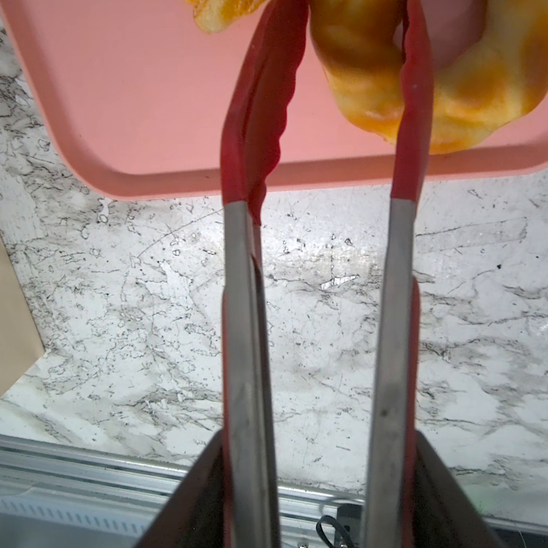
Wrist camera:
Give the along-axis distance from the fingertip plane to the pink tray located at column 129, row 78. Measure in cm.
14.0 cm.
What direction, left or right, puts the gripper in line with the pink tray?
Left.
In the wrist camera image, does the gripper need to move up or down to point straight at the pink tray?
Up.
